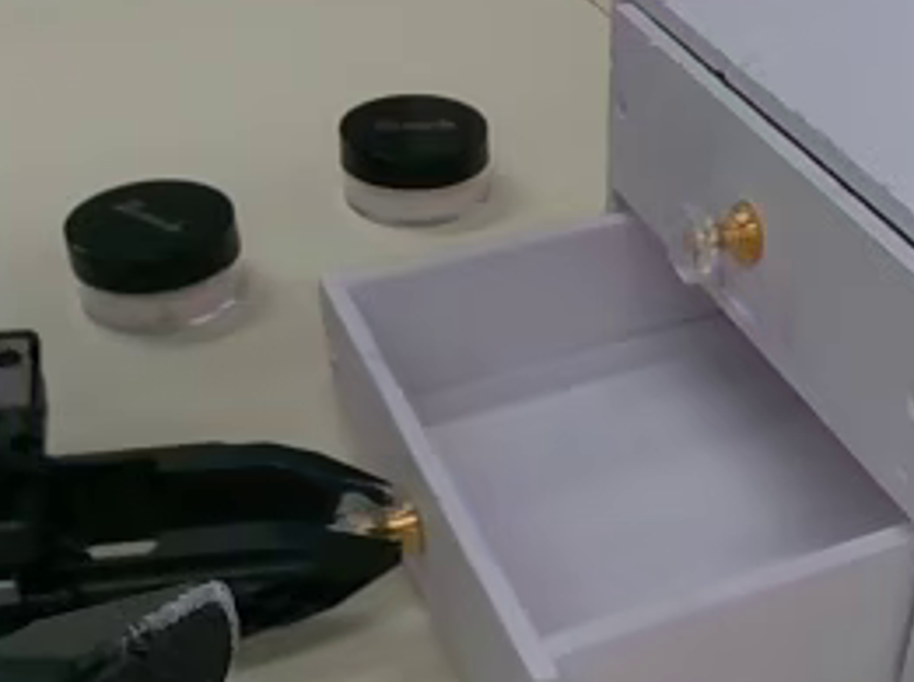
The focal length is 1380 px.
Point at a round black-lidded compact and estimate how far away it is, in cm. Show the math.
Pixel: (155, 246)
Edges: (76, 266), (240, 246)
Apparent span = √((240 − 76)² + (266 − 246)²) = 165 px
Physical span ≈ 4.8 cm
Depth = focal length × physical span / apparent span = 1380 × 4.8 / 165 = 40.1 cm
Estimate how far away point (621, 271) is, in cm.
37.2
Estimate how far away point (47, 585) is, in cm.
27.6
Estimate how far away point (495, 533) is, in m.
0.34
